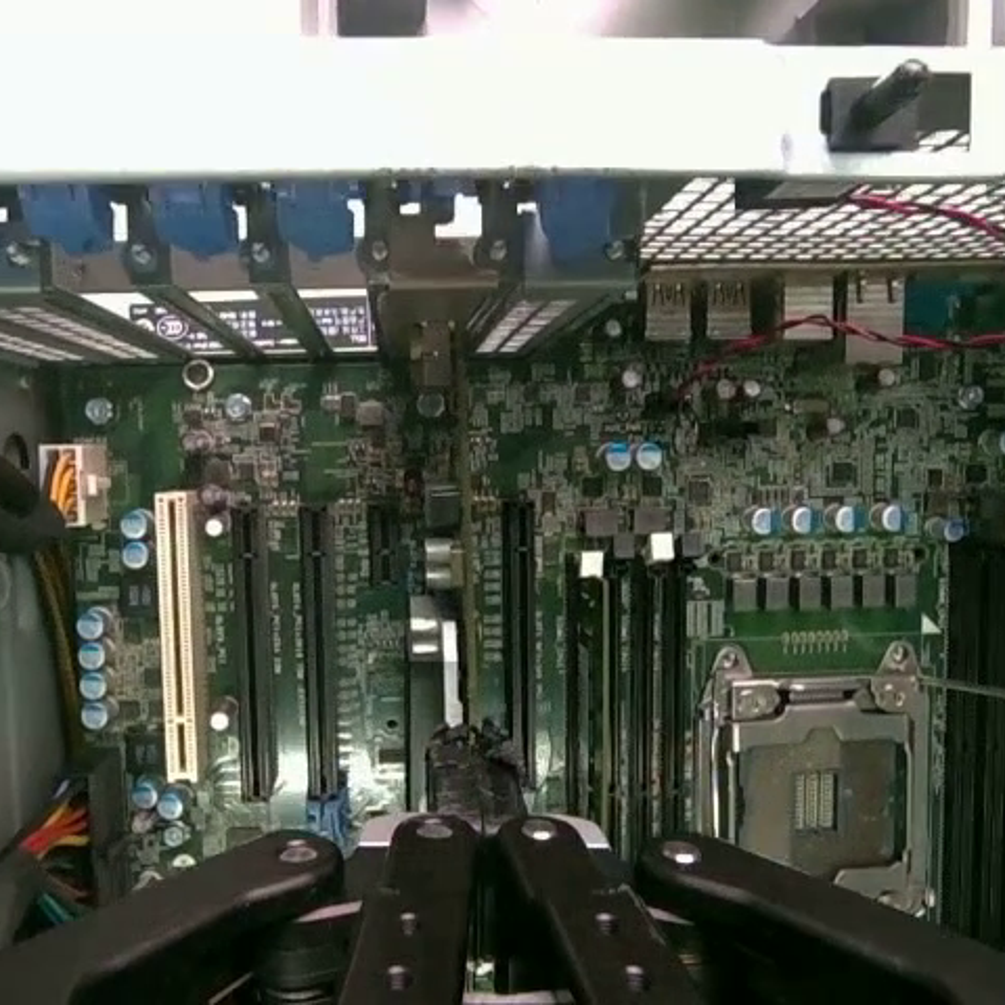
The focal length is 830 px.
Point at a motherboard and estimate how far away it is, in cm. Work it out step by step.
Location: (639, 574)
Endpoints: (77, 577), (949, 603)
Size in pixels = sqrt((949 - 77)^2 + (603 - 577)^2) = 872 px
True size: about 27.5 cm
Depth = focal length * true size / size in pixels = 830 * 27.5 / 872 = 26.2 cm
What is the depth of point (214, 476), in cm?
25.0
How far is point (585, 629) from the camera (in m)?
0.26
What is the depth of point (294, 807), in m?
0.26
